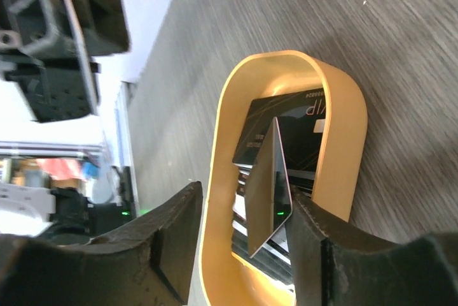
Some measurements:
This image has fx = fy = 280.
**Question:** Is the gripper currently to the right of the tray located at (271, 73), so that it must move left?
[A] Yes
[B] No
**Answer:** B

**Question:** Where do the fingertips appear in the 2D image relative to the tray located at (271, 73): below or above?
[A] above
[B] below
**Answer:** B

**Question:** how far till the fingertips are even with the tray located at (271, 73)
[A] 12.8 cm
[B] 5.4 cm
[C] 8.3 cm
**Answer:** C

